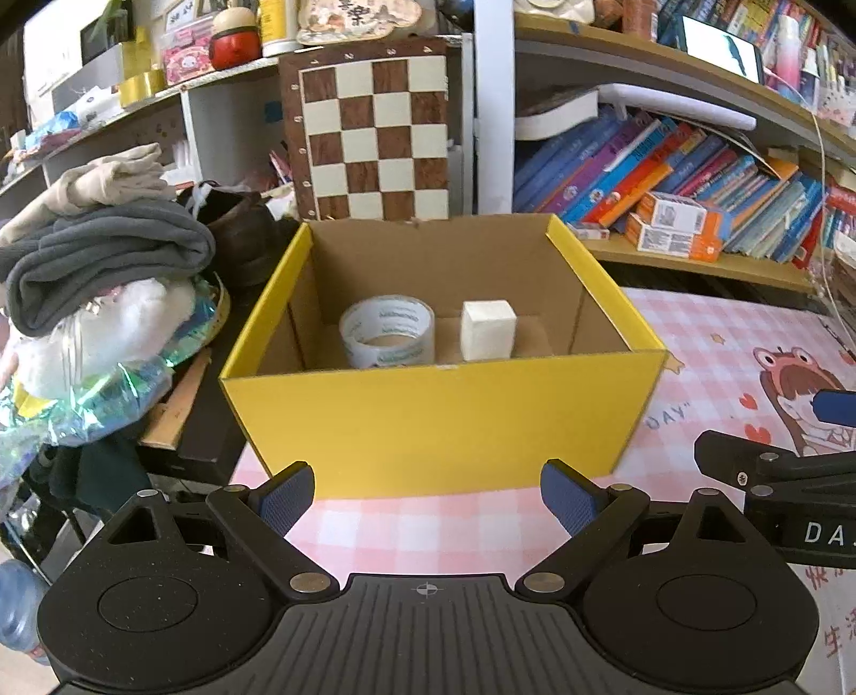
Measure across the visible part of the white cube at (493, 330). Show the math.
Physical size ≈ 4.7 cm
Opposite edges: (460, 330), (515, 330)
Size in pixels = 515 − 460 = 55 px
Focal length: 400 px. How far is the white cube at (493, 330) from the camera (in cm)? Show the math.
Depth = focal length × physical size ÷ size in pixels = 400 × 4.7 ÷ 55 = 34.2 cm
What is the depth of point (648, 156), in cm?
44.1
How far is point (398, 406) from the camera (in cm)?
20.2
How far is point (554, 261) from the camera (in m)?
0.353
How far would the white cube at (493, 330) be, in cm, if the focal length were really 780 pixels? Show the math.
Depth = focal length × physical size ÷ size in pixels = 780 × 4.7 ÷ 55 = 66.7 cm
